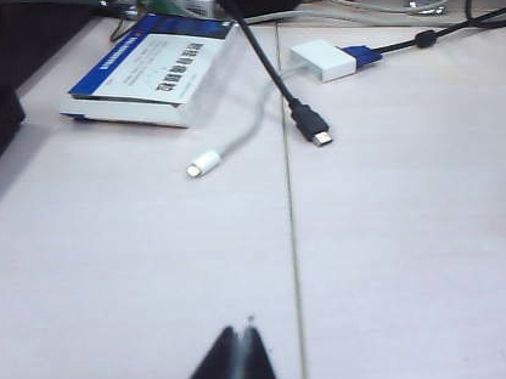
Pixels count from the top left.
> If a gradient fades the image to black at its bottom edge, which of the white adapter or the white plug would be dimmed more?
the white plug
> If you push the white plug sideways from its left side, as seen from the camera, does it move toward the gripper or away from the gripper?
toward the gripper
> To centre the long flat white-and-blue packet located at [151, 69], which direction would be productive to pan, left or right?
left
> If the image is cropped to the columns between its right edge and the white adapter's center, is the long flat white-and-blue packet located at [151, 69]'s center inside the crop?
no
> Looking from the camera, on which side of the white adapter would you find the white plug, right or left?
left
